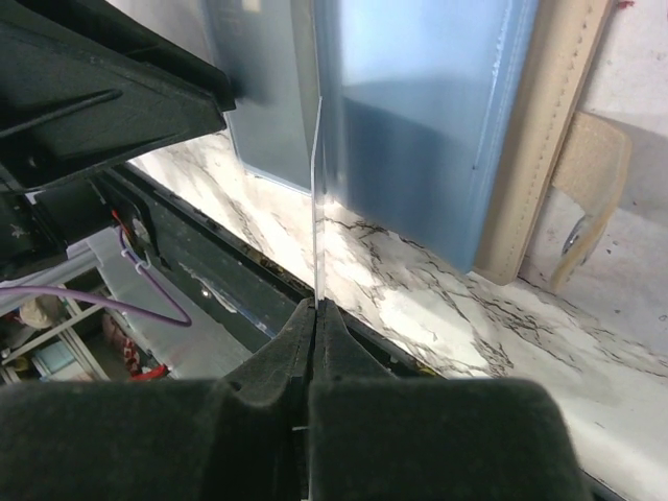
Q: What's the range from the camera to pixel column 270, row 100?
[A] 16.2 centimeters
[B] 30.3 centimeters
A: A
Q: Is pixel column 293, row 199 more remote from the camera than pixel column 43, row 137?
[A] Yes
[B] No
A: A
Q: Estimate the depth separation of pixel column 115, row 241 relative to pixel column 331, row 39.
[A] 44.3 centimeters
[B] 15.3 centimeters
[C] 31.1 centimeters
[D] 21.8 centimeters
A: A
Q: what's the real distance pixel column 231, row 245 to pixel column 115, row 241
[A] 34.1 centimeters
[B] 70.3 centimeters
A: A
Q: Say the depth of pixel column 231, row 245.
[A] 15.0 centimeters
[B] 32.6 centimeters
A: B
